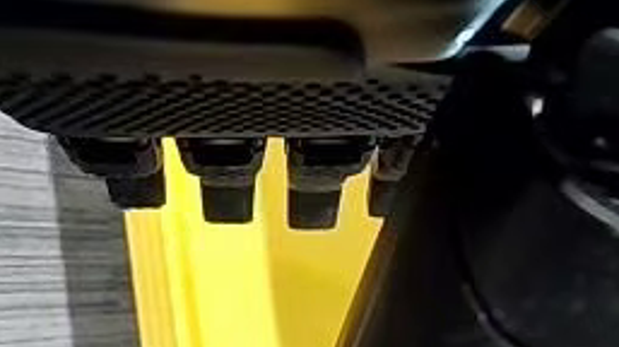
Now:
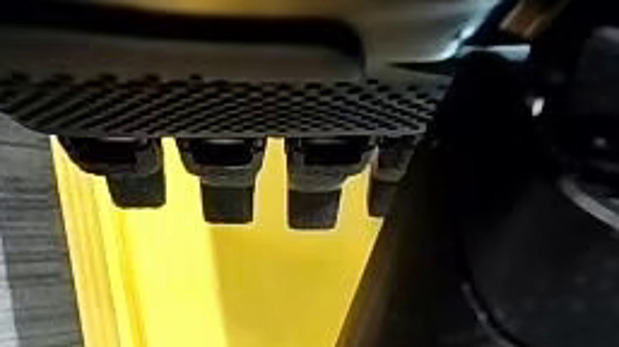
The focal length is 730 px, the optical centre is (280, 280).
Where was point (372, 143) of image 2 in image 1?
on the gripper
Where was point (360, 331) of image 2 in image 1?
on the gripper
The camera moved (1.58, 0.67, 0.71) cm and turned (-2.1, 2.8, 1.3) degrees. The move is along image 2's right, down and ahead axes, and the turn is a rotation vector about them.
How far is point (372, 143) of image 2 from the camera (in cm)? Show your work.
Same point in image 1: it moves with the camera, so can't triangulate
Depth ≈ 13.2 cm
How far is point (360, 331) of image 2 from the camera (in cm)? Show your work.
Same point in image 1: it moves with the camera, so can't triangulate
Depth ≈ 6.8 cm
